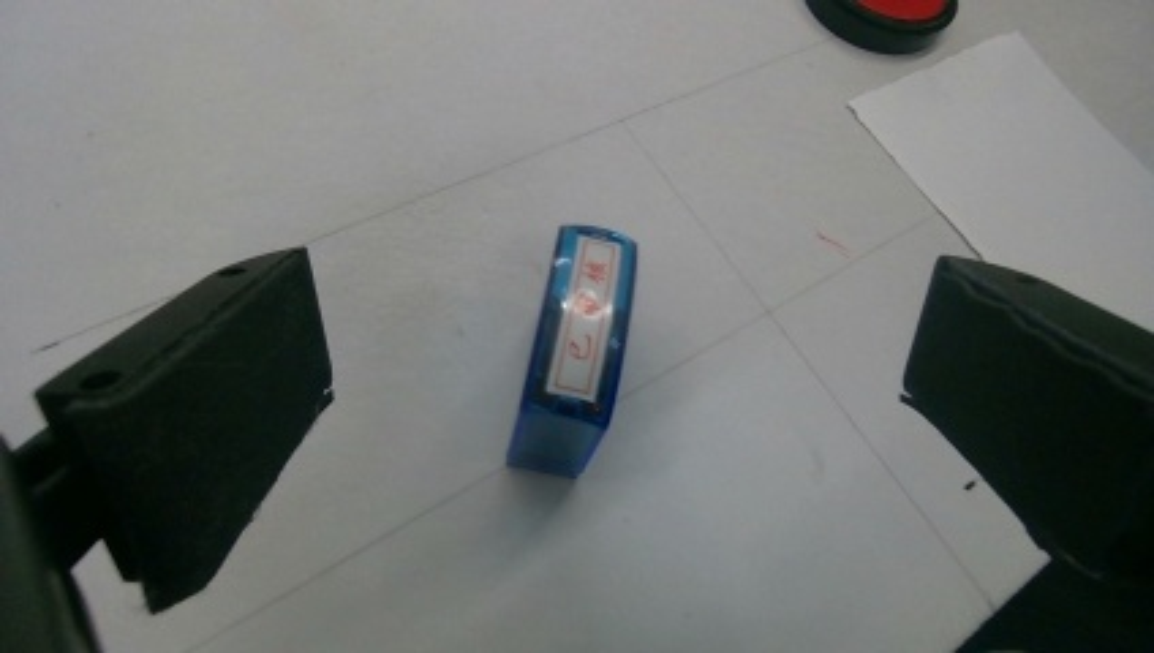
the blue translucent plastic stamp - width: 2 cm
distant one of the blue translucent plastic stamp, the paper seen at (1041, 186): the paper
est. distance the blue translucent plastic stamp seen at (583, 325) to the paper seen at (1041, 186): 23 cm
